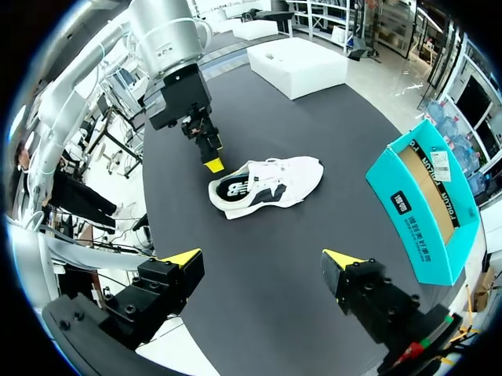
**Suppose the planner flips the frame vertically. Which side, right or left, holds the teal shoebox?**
right

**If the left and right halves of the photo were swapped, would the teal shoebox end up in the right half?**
no

